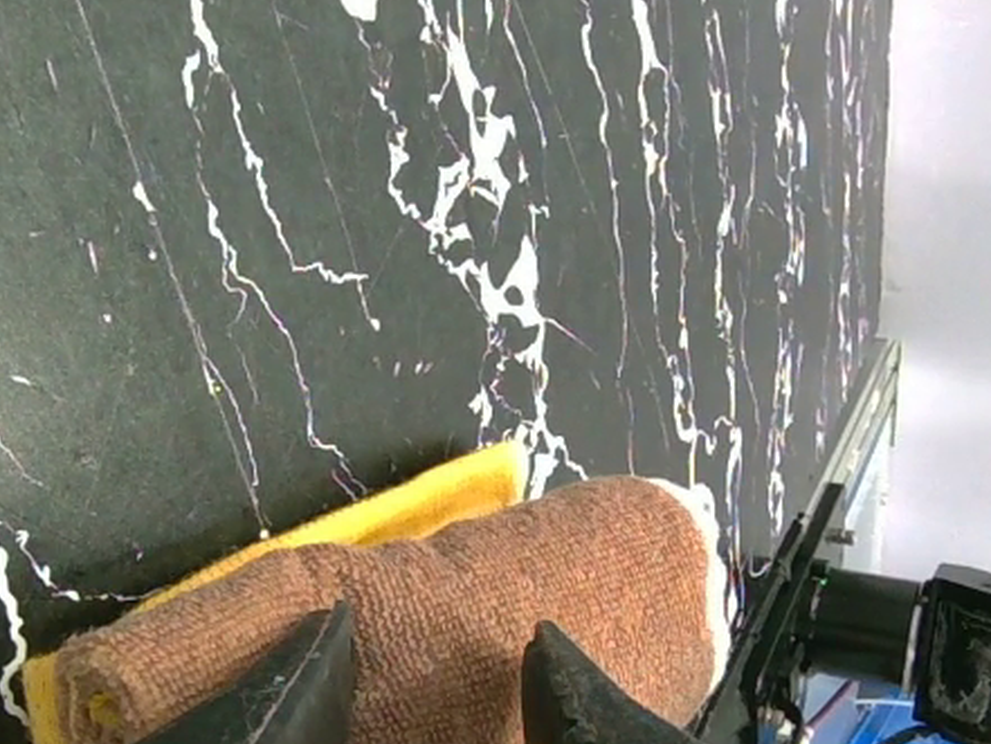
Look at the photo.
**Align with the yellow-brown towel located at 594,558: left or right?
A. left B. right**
B

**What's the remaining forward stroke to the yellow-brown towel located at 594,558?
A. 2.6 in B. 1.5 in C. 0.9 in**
C

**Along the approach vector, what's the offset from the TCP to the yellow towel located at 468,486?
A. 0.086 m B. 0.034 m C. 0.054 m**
C

